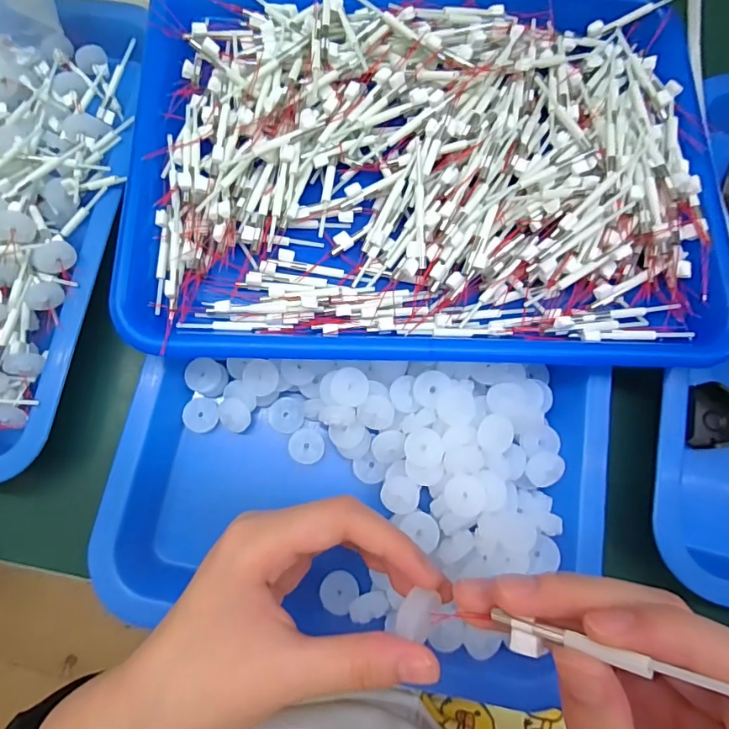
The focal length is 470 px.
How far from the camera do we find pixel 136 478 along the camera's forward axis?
254mm

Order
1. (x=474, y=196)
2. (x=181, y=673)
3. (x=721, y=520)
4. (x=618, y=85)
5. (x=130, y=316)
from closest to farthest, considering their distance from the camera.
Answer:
(x=181, y=673) < (x=130, y=316) < (x=474, y=196) < (x=618, y=85) < (x=721, y=520)

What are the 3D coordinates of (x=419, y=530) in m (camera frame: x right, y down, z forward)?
(0.028, 0.090, 0.264)

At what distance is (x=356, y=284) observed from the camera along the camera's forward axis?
0.27m

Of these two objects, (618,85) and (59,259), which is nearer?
(59,259)

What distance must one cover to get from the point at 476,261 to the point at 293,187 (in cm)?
10.9

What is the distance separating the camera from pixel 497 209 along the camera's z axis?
26.4 centimetres

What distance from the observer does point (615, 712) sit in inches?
5.63

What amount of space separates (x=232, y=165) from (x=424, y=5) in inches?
6.43

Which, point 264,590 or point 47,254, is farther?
point 47,254

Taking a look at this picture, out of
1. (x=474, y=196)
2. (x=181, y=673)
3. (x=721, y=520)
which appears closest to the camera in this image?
(x=181, y=673)

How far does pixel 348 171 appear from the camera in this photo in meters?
0.28

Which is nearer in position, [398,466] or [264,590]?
[264,590]

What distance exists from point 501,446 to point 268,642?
0.16m

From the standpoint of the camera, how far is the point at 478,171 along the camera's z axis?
10.22 inches

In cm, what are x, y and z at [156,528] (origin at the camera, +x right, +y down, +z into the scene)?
(-12.2, 9.5, 27.1)

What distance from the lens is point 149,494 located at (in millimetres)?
265

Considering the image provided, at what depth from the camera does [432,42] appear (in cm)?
27.0

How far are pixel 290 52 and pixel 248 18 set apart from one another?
5.2cm

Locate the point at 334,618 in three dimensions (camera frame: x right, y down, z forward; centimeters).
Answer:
(-1.8, 13.5, 25.8)

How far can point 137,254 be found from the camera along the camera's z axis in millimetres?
244

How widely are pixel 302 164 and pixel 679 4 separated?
10.15 inches

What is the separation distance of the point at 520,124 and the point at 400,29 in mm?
90
